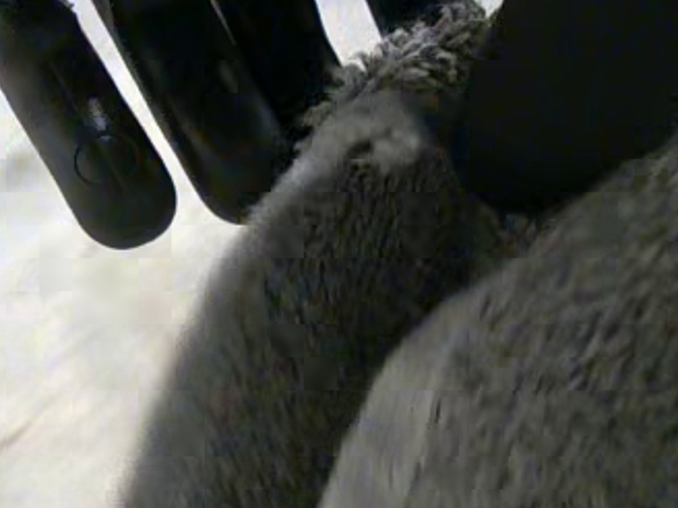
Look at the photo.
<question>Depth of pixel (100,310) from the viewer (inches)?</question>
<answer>26 inches.</answer>
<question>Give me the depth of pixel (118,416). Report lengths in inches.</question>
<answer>24 inches.</answer>
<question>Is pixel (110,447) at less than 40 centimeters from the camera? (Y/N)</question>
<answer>N.</answer>
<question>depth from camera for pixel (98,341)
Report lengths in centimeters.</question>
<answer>64 centimeters.</answer>
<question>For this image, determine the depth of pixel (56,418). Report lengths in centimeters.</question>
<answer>60 centimeters.</answer>
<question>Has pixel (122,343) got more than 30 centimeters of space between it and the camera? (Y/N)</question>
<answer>Y.</answer>
